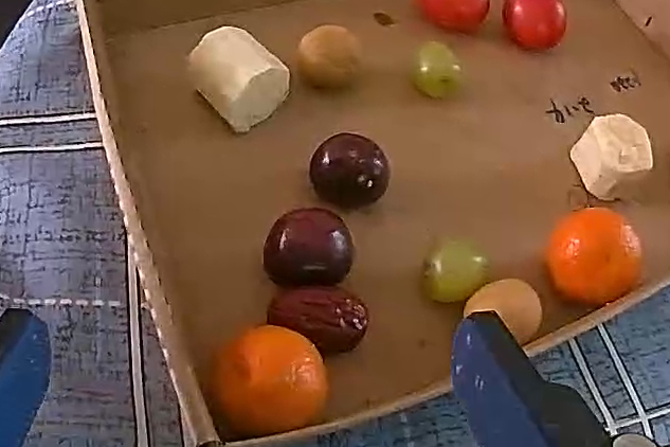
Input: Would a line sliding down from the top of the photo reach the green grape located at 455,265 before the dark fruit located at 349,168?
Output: no
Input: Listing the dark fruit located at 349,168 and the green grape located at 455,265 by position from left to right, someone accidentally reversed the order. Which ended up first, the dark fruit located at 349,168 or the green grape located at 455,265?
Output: the green grape
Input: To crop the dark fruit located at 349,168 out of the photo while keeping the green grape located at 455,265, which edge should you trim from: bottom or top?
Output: top
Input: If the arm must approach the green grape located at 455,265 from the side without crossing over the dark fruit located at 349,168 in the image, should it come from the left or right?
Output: right
